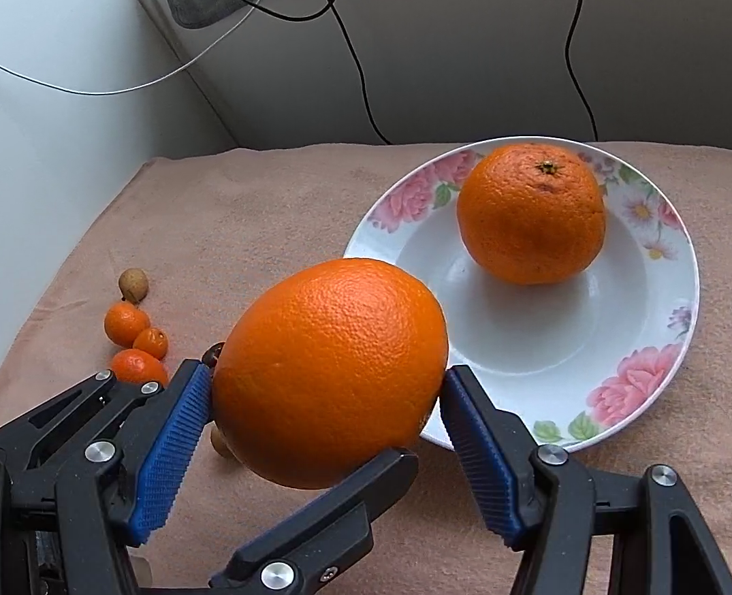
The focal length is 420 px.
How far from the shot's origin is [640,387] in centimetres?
13.6

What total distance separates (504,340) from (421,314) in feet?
0.331

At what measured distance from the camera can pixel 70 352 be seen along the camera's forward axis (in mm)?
314

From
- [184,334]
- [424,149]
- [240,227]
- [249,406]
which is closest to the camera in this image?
[249,406]

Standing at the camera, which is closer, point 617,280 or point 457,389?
point 457,389

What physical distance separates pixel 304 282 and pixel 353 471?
0.052m

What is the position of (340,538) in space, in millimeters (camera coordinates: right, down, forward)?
(-4, 55, 85)

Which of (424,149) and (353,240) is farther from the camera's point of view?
(424,149)

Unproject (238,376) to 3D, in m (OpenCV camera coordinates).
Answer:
(-0.033, 0.021, 0.104)

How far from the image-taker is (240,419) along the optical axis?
0.338 ft

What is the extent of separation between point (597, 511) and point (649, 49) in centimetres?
38.8

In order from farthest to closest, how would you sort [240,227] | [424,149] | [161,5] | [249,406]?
[161,5], [240,227], [424,149], [249,406]

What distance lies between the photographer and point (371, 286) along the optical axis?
111 millimetres

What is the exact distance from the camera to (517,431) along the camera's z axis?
9.0cm

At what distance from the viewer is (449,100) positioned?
0.400 meters

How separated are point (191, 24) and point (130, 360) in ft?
1.388

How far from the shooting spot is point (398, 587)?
0.147m

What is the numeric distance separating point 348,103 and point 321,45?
0.080 meters

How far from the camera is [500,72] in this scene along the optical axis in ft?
1.147

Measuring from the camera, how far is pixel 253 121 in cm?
54.3

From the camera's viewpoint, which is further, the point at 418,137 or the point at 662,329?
the point at 418,137

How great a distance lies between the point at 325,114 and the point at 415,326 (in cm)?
44.2

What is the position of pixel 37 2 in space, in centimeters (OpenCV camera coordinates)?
(-36.6, -33.1, 27.3)
